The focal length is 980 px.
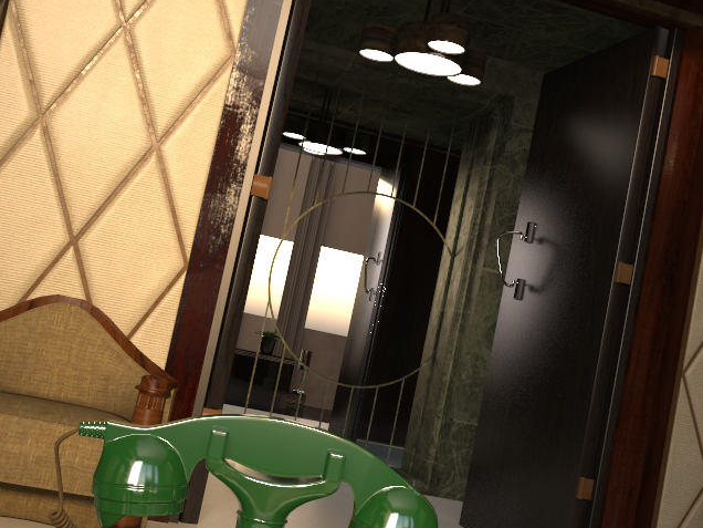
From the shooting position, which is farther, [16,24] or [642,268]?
[642,268]

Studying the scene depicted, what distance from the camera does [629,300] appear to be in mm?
3066

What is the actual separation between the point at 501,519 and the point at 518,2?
196cm

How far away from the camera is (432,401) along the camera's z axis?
4.63 meters

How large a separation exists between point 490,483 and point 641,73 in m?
1.53

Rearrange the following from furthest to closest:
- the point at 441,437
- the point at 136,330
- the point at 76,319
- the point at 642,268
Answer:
the point at 441,437 → the point at 642,268 → the point at 136,330 → the point at 76,319

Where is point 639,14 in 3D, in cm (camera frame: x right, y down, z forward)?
(92, -79, 310)

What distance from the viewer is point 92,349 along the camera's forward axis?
7.86 ft

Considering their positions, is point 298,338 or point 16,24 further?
point 298,338

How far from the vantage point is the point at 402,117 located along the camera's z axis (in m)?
4.77

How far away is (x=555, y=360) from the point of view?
3309mm

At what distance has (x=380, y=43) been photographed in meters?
3.70

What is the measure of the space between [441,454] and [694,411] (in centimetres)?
170

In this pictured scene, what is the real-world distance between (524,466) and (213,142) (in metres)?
1.57

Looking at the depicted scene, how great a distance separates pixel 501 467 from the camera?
3.51 metres

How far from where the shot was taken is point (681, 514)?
291cm

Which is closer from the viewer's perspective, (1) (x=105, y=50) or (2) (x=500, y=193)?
(1) (x=105, y=50)

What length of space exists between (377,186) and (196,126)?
2.16 m

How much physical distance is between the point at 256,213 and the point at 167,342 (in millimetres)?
476

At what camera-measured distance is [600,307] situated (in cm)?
311

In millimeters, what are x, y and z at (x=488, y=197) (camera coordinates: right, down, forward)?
(642, -312, 4597)

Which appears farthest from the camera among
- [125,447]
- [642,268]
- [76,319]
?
[642,268]

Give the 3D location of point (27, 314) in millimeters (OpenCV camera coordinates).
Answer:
(-789, 123, 2397)
